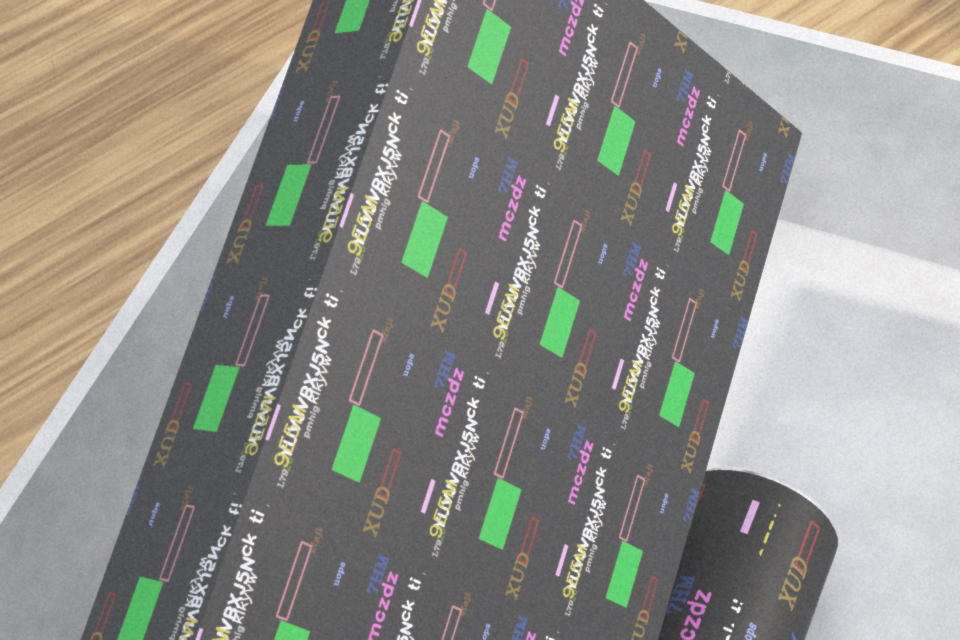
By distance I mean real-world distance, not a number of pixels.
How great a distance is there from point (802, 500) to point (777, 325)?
14.4 centimetres

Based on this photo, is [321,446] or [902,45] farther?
[902,45]

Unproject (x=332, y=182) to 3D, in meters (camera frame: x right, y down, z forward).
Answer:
(-0.043, -0.041, 0.548)

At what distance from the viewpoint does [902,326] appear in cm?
83.6

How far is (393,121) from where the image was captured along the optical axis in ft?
1.805

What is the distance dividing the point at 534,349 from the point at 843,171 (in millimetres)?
290

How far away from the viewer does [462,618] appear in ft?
1.896

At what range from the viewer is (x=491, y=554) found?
1.922ft

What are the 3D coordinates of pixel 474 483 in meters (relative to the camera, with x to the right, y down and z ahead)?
(-0.002, 0.051, 0.579)

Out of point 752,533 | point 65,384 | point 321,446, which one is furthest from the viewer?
point 65,384

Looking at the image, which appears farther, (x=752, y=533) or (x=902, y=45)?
(x=902, y=45)

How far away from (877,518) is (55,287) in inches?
15.53

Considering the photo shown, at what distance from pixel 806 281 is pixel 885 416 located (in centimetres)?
8.0

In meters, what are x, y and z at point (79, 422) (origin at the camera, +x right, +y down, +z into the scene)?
(-0.150, 0.038, 0.694)

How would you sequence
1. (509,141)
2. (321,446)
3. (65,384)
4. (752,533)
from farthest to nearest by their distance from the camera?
(65,384)
(752,533)
(509,141)
(321,446)

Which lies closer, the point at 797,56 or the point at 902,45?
the point at 797,56

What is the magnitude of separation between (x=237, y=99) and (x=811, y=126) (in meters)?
0.300

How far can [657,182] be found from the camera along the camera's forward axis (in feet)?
2.084

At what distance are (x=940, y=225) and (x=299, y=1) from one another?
1.192 ft

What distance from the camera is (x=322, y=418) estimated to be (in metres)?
0.535

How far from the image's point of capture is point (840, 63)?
0.785m

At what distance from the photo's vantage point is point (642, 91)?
628 millimetres

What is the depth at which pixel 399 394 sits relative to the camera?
0.556 metres
